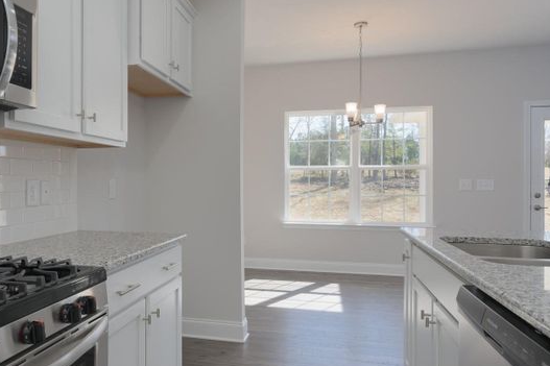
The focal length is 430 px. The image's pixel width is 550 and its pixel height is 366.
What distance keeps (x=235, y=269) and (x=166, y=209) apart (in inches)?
28.1

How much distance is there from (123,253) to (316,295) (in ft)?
10.8

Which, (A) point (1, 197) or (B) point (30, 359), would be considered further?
(A) point (1, 197)

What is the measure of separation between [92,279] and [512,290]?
1169 mm

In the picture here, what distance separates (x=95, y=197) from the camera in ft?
8.26

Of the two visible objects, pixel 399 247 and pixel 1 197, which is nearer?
pixel 1 197

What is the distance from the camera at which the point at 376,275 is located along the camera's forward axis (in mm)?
5675

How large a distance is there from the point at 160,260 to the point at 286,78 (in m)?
4.42

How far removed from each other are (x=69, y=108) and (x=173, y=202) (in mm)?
1668

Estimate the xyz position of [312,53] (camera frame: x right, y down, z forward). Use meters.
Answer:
(0.43, -1.59, 5.51)

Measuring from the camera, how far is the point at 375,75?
19.1 ft

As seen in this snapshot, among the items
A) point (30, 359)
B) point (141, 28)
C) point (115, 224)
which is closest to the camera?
point (30, 359)

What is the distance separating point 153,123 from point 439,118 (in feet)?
12.5

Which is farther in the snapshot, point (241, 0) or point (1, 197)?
point (241, 0)

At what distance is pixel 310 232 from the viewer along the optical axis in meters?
5.88

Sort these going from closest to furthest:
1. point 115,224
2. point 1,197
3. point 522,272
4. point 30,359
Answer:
point 30,359 < point 522,272 < point 1,197 < point 115,224

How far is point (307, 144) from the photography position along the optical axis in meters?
6.01

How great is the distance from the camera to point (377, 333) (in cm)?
355

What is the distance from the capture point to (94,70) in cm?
191

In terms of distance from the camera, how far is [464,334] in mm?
1358

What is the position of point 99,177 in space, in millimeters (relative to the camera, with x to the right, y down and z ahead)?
(-1103, -32, 2582)

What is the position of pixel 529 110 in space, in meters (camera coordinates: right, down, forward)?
(2.94, -0.85, 5.61)

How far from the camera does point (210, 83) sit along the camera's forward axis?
3286 millimetres
